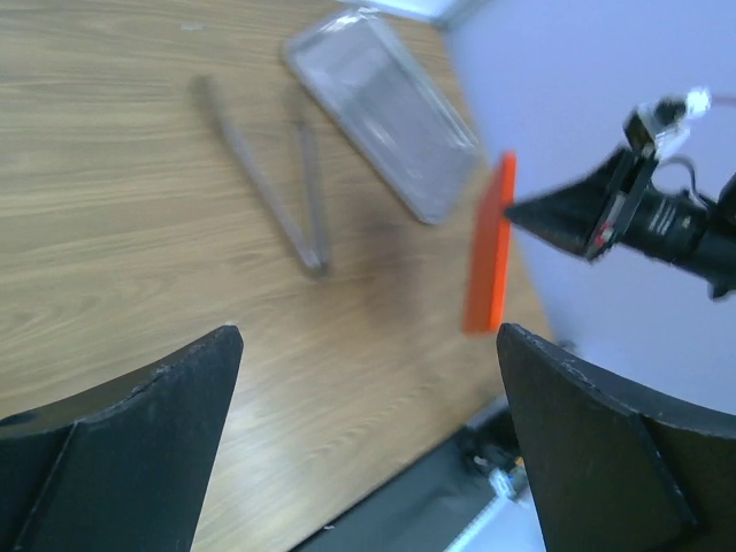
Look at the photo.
Query: Compute the norm of the vector from the spot at 331,55 to the spot at 288,121.
A) 51 cm B) 29 cm C) 9 cm D) 16 cm
Result: D
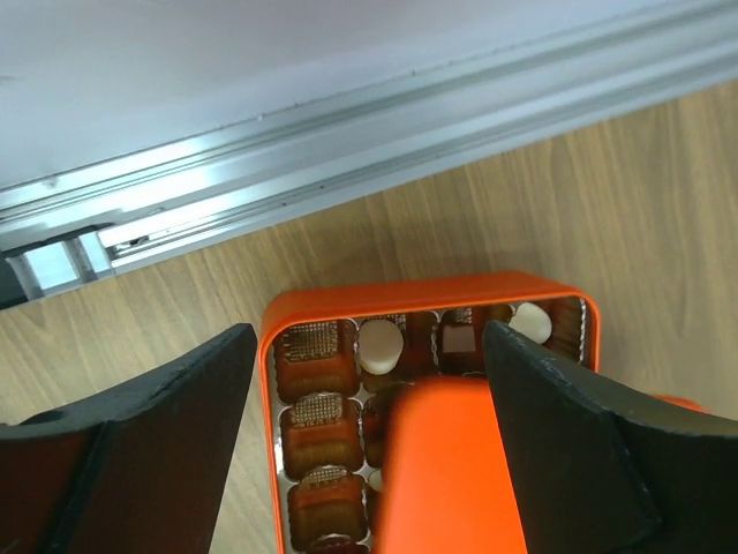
Query: Compute the norm of the vector from the spot at 389,22 to the spot at 225,272.
A) 11 cm B) 16 cm
Result: B
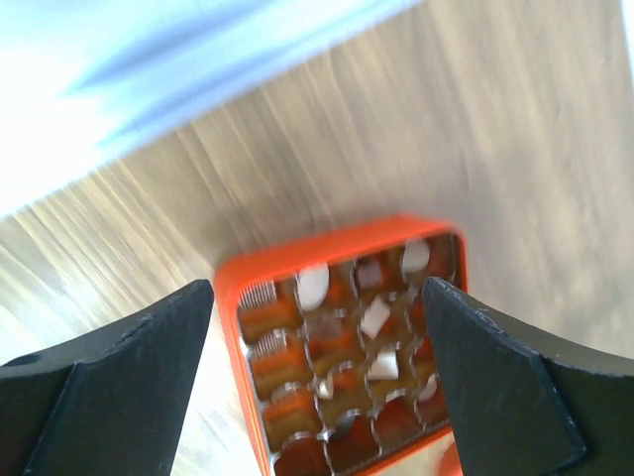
Query: Compute the norm of the vector from the spot at 139,129 to the spot at 466,31.
A) 27 cm B) 277 cm C) 128 cm D) 59 cm
Result: A
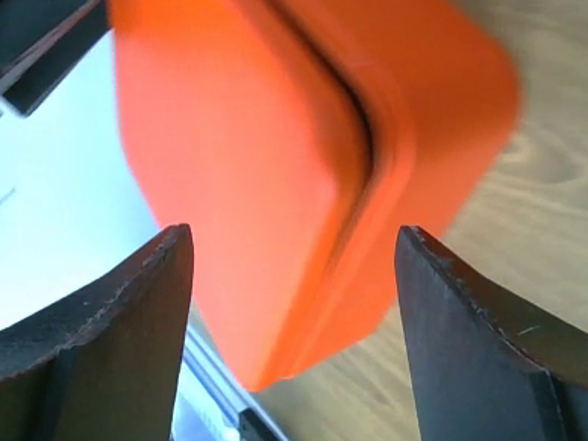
Query: Compute the norm of the vector from the spot at 411,161 to the spot at 485,87.
A) 7 cm B) 2 cm C) 4 cm
Result: C
